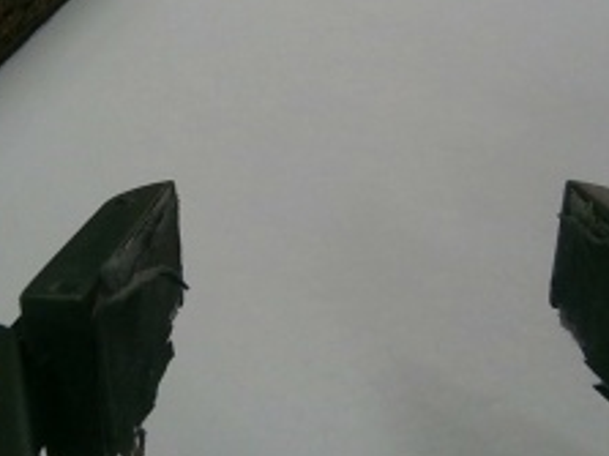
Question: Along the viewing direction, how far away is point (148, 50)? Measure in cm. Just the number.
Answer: 32.0

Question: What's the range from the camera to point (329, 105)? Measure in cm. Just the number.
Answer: 25.0

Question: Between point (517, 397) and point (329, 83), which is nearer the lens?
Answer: point (517, 397)

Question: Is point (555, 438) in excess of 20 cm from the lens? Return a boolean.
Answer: false

